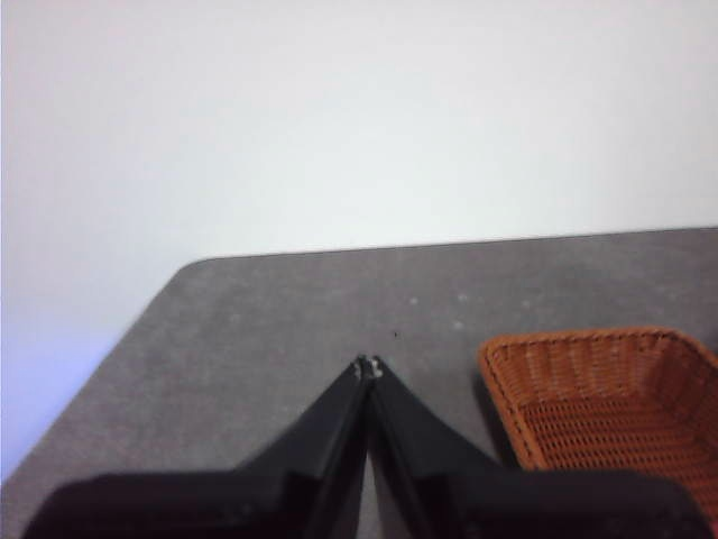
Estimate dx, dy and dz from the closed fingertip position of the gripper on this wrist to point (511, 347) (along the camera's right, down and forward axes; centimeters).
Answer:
(13.3, 4.5, 34.1)

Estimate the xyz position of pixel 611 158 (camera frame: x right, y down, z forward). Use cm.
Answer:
(38.7, -17.6, 81.1)

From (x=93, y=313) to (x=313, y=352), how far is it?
0.511 metres

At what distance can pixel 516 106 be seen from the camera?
0.774 m

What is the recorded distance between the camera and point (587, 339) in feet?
1.555

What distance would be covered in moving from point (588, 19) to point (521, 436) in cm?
63.2

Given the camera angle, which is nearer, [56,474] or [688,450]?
[688,450]

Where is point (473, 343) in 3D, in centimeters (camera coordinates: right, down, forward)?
(12.3, 8.4, 58.7)

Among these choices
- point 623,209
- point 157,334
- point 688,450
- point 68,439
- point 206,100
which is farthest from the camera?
point 623,209

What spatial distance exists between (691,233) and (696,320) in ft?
0.985

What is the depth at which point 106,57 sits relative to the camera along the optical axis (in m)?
0.729

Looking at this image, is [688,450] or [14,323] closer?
[688,450]

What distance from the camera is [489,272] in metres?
0.753

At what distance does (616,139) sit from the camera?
0.798 m

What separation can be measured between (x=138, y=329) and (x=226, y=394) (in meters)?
0.210

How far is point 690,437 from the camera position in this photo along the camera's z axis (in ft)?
1.377

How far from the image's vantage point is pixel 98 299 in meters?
0.881

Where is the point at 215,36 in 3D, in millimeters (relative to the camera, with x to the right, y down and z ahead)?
(-214, -330, 723)

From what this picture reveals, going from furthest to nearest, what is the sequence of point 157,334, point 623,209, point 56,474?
point 623,209
point 157,334
point 56,474

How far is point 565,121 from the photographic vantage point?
0.785 m

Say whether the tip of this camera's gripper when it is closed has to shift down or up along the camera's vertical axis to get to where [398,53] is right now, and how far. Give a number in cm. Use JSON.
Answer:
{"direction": "up", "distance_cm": 34.1}

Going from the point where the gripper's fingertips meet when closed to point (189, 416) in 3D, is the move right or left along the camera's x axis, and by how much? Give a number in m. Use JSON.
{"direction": "left", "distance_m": 0.175}

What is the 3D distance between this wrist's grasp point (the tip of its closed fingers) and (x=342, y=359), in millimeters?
448

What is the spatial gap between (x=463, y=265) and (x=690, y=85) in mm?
431

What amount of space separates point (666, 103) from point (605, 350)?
19.78 inches

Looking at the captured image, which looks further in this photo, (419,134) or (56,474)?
(419,134)

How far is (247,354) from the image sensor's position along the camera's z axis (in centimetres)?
59.5
